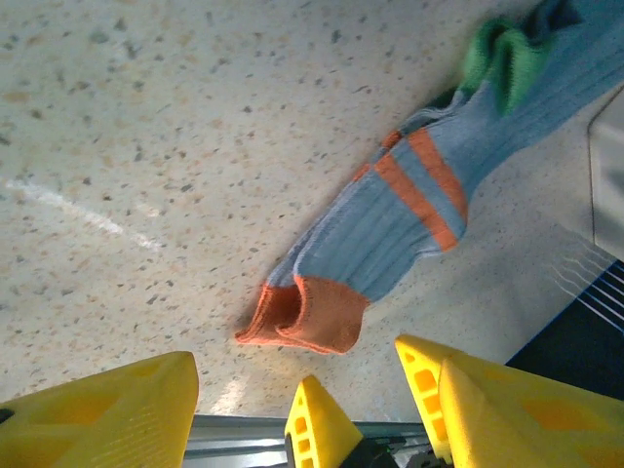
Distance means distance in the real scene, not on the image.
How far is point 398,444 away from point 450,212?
1.580ft

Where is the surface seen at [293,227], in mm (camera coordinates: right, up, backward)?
(-8, 3, -177)

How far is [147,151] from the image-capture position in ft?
0.40

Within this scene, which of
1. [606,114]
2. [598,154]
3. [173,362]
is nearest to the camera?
[173,362]

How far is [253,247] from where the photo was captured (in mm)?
171

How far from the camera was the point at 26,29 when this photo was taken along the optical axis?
0.291 feet

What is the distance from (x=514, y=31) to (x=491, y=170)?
92 millimetres

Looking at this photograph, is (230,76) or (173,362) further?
(230,76)

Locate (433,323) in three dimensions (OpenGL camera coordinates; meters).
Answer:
(0.114, -0.084, -0.355)

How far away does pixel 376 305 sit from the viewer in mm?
271

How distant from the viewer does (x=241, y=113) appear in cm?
13.0

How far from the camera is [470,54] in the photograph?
6.46 inches

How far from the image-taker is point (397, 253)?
0.22 meters

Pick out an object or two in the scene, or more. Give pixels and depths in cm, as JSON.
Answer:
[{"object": "sock", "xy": [409, 206], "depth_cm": 19.8}, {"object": "cuff", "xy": [333, 317], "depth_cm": 20.4}]

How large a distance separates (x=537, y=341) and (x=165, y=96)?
82.5 cm

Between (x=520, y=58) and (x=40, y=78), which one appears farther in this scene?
(x=520, y=58)

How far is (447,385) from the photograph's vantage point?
0.09 meters

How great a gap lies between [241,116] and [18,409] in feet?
0.33
